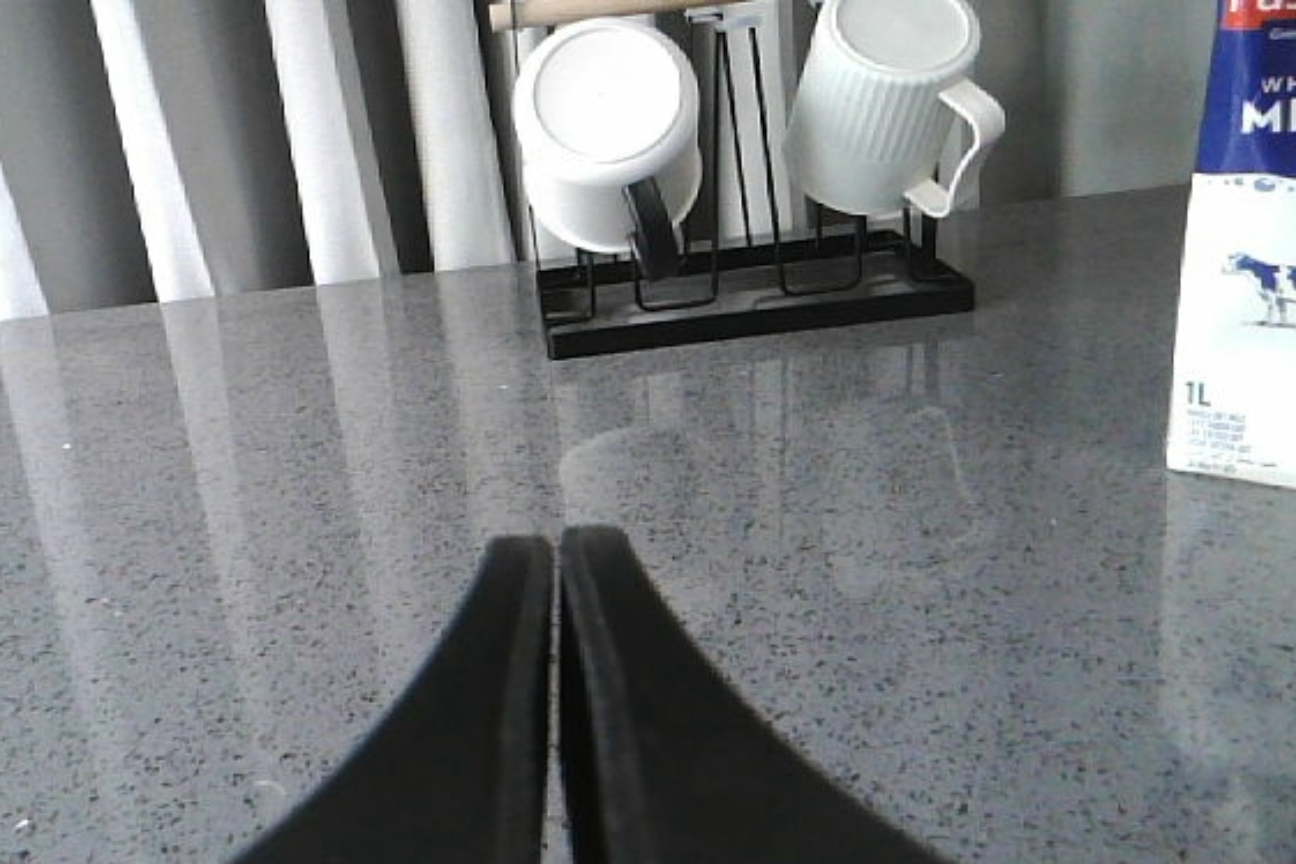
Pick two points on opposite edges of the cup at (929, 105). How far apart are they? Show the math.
Actual size ≈ 9.9 cm
Edges: (803, 74), (1002, 124)
Size in pixels = √((1002 - 803)² + (124 - 74)²) = 205 px
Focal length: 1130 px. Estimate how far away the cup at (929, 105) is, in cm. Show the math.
Distance from the camera = focal length × actual size / size in pixels = 1130 × 9.9 / 205 = 54.6 cm
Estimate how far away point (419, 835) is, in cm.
6.6
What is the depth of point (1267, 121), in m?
0.356
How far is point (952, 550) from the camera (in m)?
0.373
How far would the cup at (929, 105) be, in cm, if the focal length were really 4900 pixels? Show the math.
Distance from the camera = focal length × actual size / size in pixels = 4900 × 9.9 / 205 = 236.6 cm
